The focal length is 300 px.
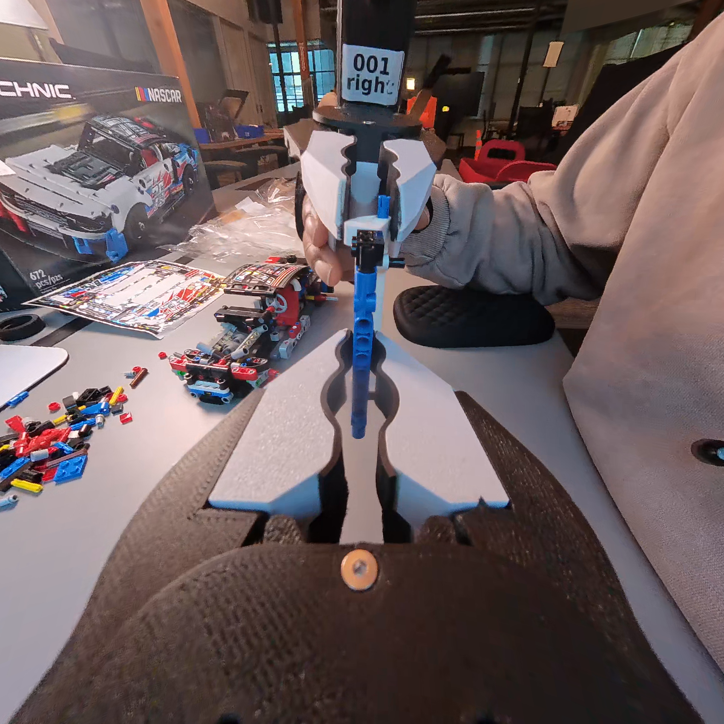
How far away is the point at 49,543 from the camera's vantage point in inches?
7.35

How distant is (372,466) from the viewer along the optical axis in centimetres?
22.6

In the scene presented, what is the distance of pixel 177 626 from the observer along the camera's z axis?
0.044 meters

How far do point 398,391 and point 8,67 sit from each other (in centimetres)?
60.7

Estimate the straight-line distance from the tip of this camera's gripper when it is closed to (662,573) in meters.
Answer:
0.211

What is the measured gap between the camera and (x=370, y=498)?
0.207 m

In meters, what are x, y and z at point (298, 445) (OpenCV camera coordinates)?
(-0.016, 0.021, 0.077)

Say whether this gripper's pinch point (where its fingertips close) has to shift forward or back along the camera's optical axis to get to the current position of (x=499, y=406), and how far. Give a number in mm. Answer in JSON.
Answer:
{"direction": "forward", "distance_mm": 118}

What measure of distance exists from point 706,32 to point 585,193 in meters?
0.110

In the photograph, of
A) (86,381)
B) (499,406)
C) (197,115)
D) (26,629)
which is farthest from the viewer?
(197,115)

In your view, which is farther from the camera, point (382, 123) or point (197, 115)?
point (197, 115)

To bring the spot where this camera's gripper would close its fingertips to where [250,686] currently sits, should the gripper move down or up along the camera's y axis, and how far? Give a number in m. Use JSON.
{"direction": "down", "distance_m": 0.056}

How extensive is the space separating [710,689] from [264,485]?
0.224 metres

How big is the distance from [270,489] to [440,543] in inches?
1.44

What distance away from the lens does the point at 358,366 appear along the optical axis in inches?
4.93

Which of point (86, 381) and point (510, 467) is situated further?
point (86, 381)

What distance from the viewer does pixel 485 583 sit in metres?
0.049

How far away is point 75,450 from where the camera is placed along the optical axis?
23.6cm

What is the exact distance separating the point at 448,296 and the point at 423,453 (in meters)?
0.345

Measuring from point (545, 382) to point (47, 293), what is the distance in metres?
0.622

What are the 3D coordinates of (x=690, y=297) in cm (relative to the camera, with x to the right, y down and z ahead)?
(19.5, -3.8, 18.1)

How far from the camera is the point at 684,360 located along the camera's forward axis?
0.179m

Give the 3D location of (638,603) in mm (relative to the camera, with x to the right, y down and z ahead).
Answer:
(146, 128, 161)

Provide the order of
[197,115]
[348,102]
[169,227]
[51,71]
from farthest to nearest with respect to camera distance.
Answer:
[197,115]
[169,227]
[51,71]
[348,102]

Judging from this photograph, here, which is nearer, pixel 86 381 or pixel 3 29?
pixel 86 381

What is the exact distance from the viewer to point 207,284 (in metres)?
0.457

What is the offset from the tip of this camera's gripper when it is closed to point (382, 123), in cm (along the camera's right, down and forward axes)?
(1.3, -13.3, 3.6)
